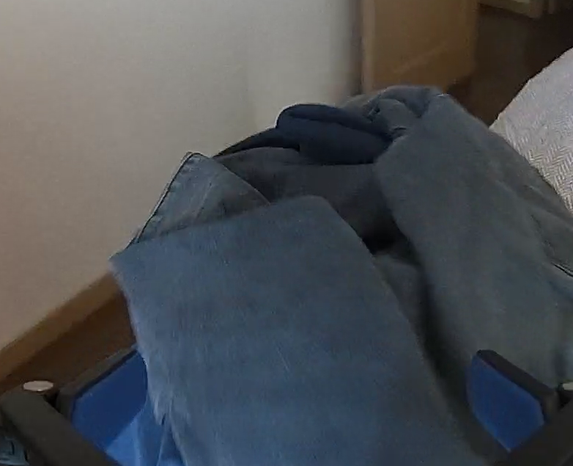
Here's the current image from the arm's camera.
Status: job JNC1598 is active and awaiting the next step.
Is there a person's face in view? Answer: No, no face is visible.
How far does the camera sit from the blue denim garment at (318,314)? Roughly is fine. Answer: 22 centimetres
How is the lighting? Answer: The lighting is dim, with a soft, slightly grainy look.
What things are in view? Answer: Bluish denim-like clothing, blue-padded gripper fingers, a pale wall, a baseboard, pale textured fabric
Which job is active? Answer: The active job is JNC1598.
